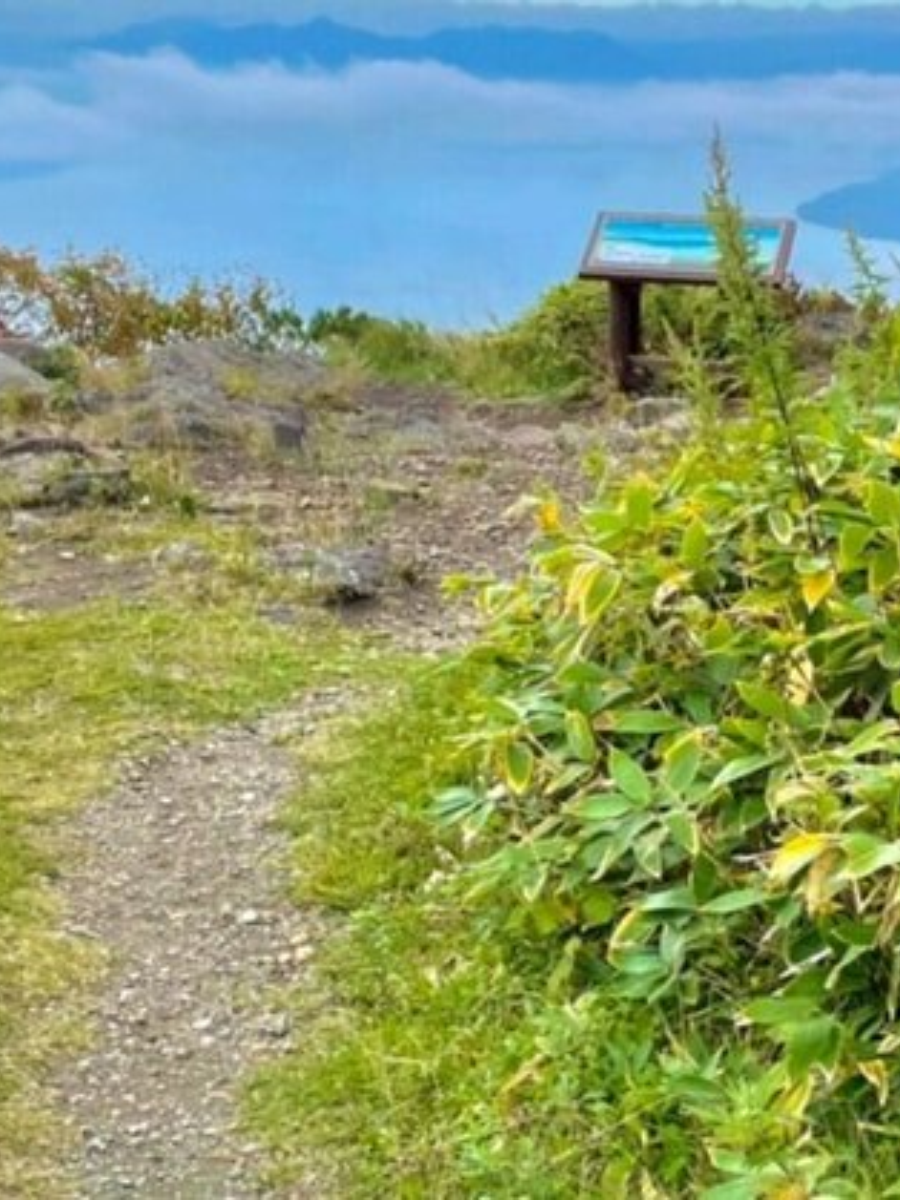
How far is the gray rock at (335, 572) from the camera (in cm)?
473.4
